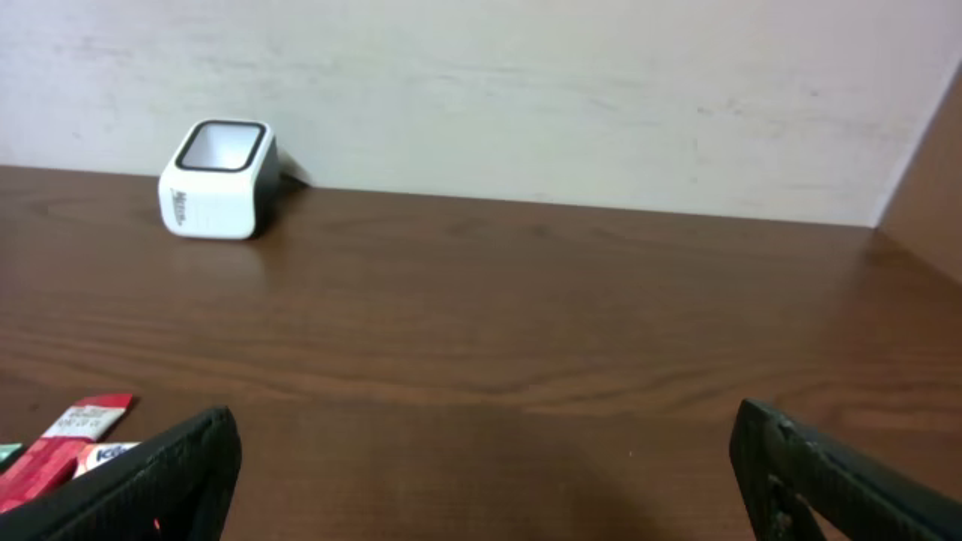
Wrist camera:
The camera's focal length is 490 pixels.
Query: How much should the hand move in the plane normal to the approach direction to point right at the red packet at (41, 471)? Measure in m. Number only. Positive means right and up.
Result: -0.223, -0.125
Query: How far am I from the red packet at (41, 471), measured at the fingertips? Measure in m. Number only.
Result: 0.278
